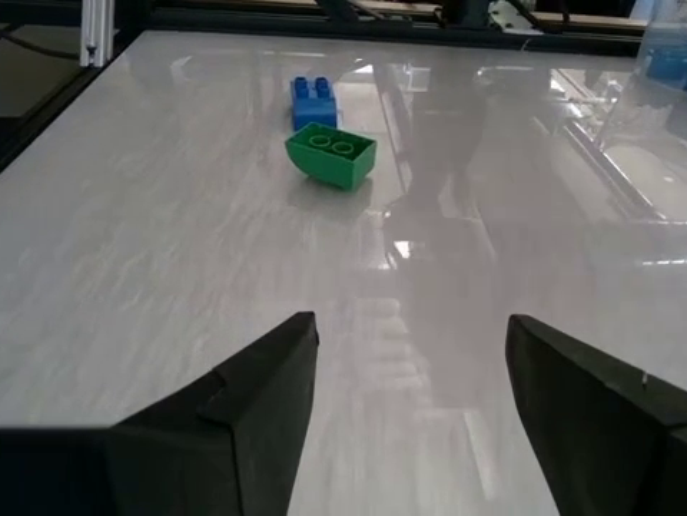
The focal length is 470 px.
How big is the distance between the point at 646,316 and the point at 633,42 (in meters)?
0.444

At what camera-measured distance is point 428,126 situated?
0.363 m

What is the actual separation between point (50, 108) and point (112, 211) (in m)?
0.152

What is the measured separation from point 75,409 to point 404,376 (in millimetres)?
125

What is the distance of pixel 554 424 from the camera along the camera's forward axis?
8.3 centimetres

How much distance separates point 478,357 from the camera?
0.654 feet

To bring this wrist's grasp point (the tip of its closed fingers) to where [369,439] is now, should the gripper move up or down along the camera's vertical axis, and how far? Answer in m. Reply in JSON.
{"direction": "down", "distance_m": 0.048}

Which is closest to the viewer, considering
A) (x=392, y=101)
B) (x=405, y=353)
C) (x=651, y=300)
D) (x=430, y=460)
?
(x=430, y=460)

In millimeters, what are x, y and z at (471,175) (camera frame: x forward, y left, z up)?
(312, -87, 56)

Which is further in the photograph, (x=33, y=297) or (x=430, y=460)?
(x=33, y=297)

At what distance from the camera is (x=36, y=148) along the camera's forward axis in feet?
1.025

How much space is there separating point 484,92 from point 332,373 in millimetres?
333

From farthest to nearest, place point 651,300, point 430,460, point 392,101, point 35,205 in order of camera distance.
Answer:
point 392,101, point 35,205, point 651,300, point 430,460

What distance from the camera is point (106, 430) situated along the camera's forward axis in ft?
0.118

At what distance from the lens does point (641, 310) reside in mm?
224

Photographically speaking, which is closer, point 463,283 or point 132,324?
point 132,324

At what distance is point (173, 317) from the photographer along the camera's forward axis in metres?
0.210

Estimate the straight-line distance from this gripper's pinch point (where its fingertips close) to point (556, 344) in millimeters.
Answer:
34

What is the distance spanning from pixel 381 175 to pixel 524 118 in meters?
0.164

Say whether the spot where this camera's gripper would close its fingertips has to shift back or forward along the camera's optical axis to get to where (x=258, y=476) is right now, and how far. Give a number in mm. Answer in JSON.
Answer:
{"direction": "back", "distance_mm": 43}

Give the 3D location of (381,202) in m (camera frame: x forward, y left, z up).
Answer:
(0.283, -0.023, 0.033)

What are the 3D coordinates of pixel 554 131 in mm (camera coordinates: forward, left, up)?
(370, -173, 103)

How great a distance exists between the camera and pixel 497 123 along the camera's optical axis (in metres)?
0.374

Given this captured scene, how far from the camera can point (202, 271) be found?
23.2cm

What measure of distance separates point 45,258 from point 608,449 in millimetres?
252

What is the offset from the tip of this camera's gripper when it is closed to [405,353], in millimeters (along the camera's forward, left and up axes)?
(91, -11, -23)

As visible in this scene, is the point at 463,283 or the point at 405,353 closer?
the point at 405,353
